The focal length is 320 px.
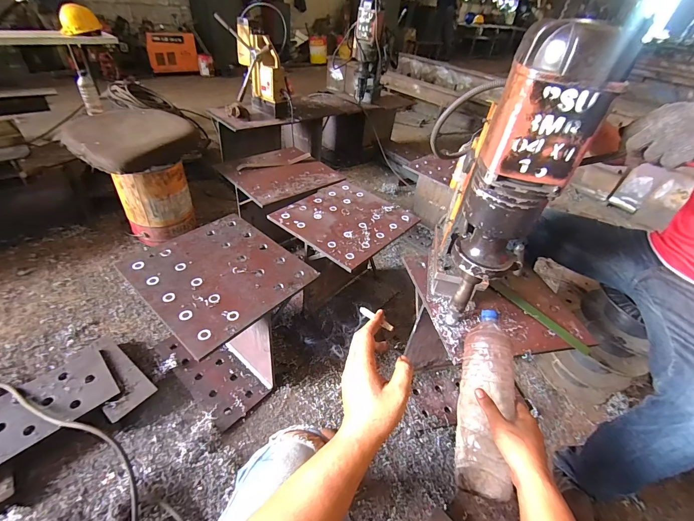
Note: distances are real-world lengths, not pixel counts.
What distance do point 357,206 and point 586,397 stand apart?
107.8 cm

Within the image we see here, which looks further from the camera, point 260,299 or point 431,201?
point 431,201

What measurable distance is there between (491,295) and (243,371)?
0.824 meters

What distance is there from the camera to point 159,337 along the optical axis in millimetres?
1169

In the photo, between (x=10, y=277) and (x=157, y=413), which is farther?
(x=10, y=277)

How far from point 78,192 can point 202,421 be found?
1402 millimetres

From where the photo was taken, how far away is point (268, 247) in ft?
3.241

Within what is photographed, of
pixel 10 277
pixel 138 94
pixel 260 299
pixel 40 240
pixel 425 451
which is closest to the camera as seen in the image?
pixel 260 299

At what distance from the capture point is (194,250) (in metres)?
0.935

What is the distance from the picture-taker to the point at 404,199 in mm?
2189

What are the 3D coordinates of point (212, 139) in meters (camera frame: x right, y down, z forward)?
(-1.062, -0.955, 2.530)

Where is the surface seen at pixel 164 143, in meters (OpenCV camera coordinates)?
(-0.707, -0.456, 1.243)

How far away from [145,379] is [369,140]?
7.160 feet

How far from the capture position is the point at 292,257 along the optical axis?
963 mm

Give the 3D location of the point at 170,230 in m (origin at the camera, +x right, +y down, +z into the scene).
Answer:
(-0.831, -0.144, 1.511)

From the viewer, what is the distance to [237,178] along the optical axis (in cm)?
130.1

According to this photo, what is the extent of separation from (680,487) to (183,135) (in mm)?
2065

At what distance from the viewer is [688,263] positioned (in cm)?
81.5

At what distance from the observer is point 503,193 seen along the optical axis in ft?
1.848

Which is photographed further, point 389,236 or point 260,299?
point 389,236

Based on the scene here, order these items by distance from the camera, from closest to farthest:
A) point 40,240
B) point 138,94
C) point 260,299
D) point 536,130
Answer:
point 536,130, point 260,299, point 40,240, point 138,94

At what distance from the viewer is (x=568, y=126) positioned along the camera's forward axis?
0.473 metres

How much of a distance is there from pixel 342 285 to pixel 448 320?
0.617m
